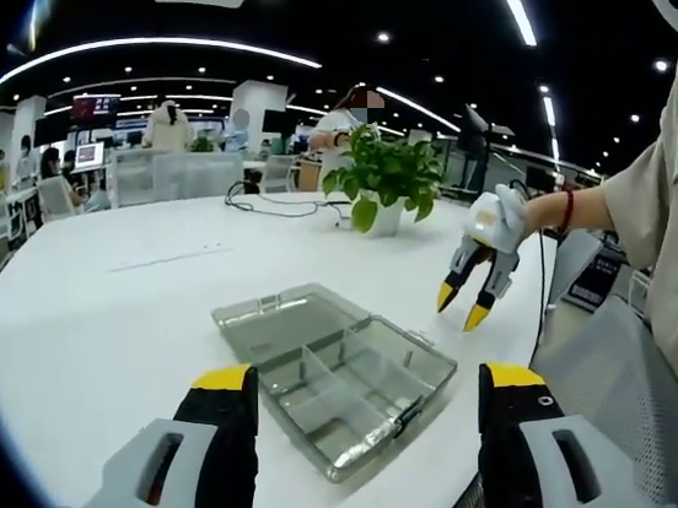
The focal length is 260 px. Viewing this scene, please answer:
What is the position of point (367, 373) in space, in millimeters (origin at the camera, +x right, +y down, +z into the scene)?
(29, 131, 261)

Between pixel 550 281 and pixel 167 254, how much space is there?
1.019m

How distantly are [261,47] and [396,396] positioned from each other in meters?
4.938

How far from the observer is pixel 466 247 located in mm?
341

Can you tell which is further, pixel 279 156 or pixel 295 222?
pixel 279 156

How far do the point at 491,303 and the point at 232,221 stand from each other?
0.697 meters

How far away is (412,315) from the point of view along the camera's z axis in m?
0.388

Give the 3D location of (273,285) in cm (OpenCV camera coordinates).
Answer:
(-11.2, 5.3, 42.8)

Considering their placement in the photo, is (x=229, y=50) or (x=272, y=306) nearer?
(x=272, y=306)

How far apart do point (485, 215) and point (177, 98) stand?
705.8cm

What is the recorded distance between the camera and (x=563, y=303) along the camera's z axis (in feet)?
6.885

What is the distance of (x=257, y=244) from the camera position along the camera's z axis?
1.910ft

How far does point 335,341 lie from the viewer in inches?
10.53

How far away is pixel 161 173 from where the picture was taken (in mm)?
873

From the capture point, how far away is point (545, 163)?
393.8 cm

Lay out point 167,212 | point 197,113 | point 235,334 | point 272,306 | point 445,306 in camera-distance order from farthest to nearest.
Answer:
point 197,113, point 167,212, point 445,306, point 272,306, point 235,334

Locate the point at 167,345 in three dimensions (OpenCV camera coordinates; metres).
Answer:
(-0.211, 0.109, 0.250)

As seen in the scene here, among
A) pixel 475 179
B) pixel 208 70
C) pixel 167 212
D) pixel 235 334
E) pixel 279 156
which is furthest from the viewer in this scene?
pixel 208 70

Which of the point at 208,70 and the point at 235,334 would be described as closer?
the point at 235,334

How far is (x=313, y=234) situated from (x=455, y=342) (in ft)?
1.558

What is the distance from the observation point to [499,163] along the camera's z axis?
177.63 inches

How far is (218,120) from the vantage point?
5215 mm

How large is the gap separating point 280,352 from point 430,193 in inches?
23.30
